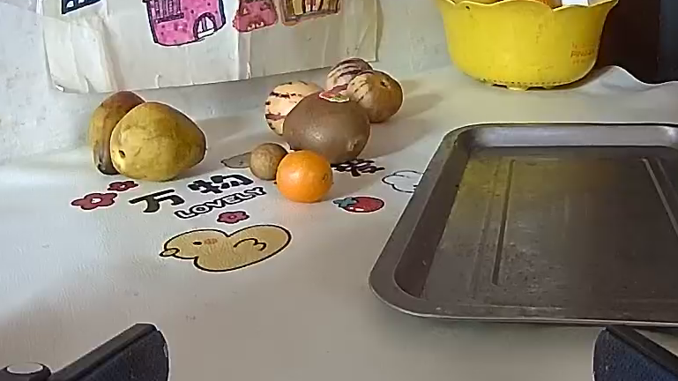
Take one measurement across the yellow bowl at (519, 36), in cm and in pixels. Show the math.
Real size ≈ 16.5 cm
Edges: (446, 39), (599, 43)
Apparent size = sqrt((599 - 446)^2 + (43 - 39)^2) = 153 px
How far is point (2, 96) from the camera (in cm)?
47.1
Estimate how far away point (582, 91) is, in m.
0.685
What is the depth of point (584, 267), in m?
0.313
